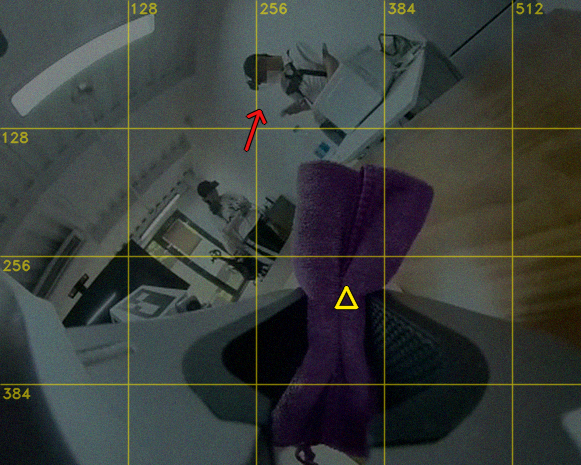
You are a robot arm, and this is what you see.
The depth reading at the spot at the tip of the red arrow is 240 centimeters.
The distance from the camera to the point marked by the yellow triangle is 10 centimeters.
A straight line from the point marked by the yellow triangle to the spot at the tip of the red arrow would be 280 centimeters long.
